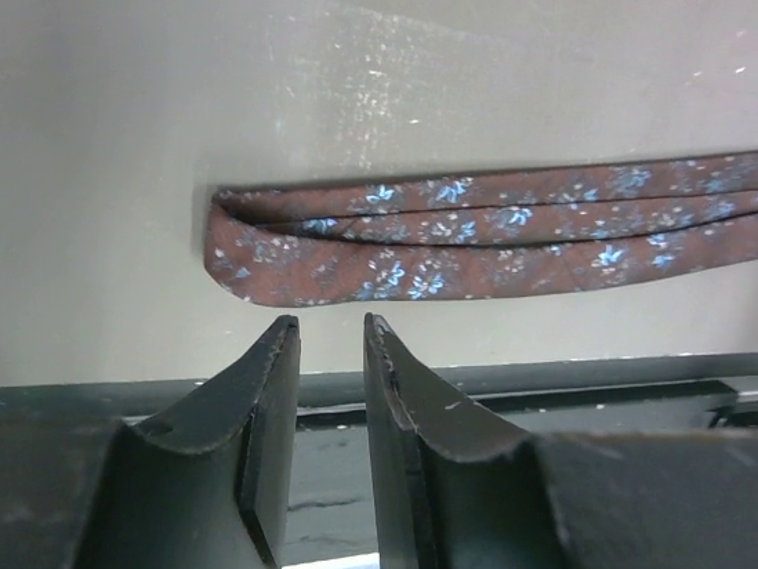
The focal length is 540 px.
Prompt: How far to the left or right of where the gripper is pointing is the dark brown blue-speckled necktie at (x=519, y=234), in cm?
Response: Right 10.5 centimetres.

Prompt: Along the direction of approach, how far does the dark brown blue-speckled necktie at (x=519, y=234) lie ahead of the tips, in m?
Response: 0.120 metres.

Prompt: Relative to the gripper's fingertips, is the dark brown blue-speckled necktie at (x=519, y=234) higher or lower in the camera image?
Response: Higher.

